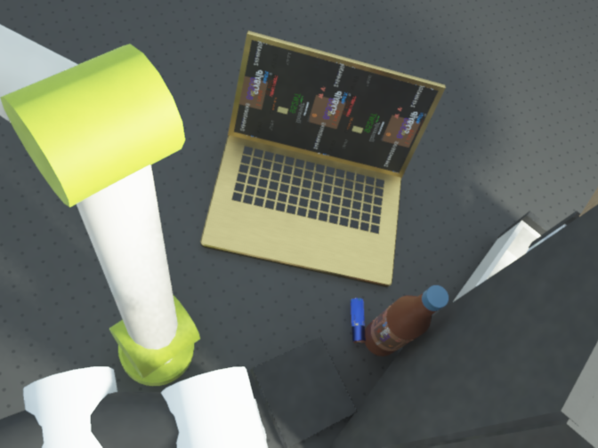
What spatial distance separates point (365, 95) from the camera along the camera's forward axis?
0.951m

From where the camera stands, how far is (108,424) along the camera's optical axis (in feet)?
1.536

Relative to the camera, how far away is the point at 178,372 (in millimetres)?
829

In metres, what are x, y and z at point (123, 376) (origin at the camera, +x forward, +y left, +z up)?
(0.845, 0.254, -0.221)

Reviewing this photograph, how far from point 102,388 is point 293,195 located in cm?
57.3

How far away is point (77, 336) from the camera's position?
856 millimetres

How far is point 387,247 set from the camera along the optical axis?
1002 mm

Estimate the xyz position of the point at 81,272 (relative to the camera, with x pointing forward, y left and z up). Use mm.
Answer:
(895, 333, -74)

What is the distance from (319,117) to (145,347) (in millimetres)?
484

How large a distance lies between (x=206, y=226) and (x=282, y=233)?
0.413 feet

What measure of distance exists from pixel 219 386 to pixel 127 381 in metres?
0.430

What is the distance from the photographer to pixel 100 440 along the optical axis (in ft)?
1.531

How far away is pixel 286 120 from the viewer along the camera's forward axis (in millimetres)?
1000

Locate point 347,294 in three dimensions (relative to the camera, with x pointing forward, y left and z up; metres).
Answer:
(0.964, -0.082, -0.119)

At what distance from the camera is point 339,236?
0.992 metres

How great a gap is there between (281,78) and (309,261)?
30.5 cm

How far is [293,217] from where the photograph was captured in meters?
0.990
